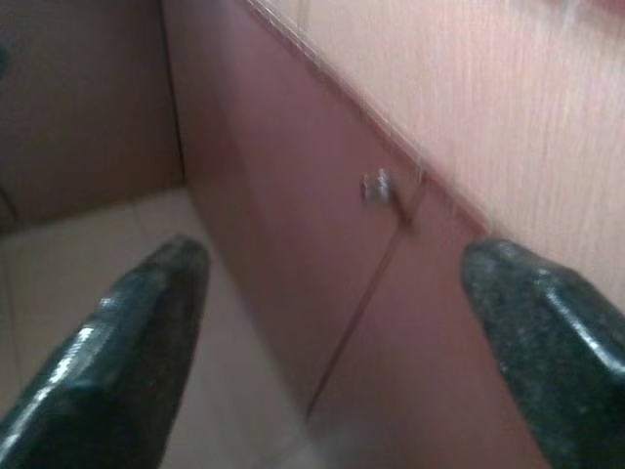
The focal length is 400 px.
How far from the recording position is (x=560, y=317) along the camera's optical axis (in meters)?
0.07

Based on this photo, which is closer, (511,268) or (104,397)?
(104,397)

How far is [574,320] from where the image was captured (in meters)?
0.06

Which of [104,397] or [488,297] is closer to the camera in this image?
[104,397]

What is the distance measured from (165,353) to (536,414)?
6.8cm

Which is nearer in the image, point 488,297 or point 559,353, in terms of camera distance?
point 559,353

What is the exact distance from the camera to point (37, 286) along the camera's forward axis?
32.12 inches

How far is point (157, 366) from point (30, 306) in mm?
921

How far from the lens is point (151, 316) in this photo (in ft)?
0.21

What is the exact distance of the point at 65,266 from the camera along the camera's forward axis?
0.84m

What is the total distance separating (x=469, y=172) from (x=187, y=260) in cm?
17.4

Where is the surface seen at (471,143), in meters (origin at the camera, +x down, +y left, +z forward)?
(-0.045, -0.084, 0.204)

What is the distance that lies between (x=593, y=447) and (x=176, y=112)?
894mm

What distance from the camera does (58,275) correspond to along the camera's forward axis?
831 millimetres

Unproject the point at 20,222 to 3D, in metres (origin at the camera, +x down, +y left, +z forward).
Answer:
(-0.015, 0.641, 0.861)

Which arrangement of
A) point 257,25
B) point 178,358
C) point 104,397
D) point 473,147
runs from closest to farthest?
point 104,397 < point 178,358 < point 473,147 < point 257,25

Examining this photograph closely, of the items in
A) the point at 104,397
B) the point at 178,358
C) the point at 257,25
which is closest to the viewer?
the point at 104,397

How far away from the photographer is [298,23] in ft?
1.07

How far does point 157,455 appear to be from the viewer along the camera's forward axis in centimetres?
6.8

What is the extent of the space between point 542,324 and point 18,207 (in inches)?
40.18

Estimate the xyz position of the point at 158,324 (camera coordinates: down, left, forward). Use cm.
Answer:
(1.6, 2.6, 6.6)

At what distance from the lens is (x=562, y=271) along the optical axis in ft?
0.24
